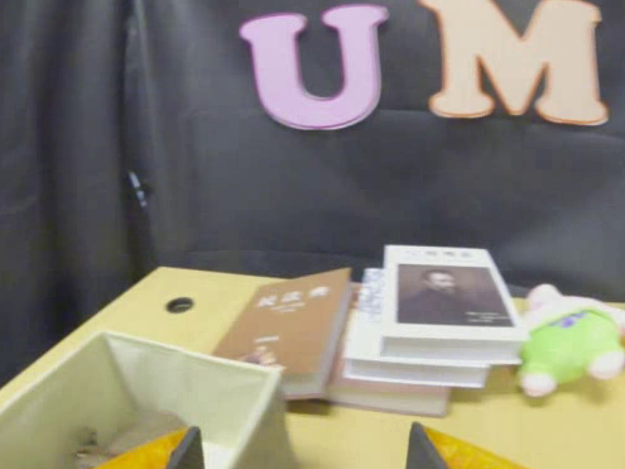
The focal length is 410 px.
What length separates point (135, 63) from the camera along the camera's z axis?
88.0 centimetres

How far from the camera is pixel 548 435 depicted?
363mm

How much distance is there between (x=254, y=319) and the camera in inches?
22.47

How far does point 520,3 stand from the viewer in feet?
2.000

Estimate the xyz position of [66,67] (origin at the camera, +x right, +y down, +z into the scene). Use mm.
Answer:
(-535, -441, 730)

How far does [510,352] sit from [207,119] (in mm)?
832

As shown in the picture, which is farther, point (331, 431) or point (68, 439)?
point (331, 431)

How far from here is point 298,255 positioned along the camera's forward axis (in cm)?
96.0

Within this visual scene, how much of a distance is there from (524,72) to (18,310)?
3.724 ft

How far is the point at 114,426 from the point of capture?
0.356 metres

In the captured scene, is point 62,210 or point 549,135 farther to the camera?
point 62,210

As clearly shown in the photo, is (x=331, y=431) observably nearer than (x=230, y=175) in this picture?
Yes

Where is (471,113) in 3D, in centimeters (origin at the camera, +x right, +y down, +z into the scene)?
(30.6, -27.6, 73.5)

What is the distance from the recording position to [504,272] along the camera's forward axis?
2.652 feet

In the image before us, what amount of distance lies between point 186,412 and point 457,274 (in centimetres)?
39.6

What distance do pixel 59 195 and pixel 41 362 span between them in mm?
415

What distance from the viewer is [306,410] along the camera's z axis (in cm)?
44.3

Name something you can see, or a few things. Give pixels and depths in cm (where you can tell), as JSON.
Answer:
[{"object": "beige fabric storage box", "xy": [235, 438]}, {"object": "green plush toy", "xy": [571, 343], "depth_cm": 40.8}, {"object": "brown book", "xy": [289, 324], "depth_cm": 51.7}]
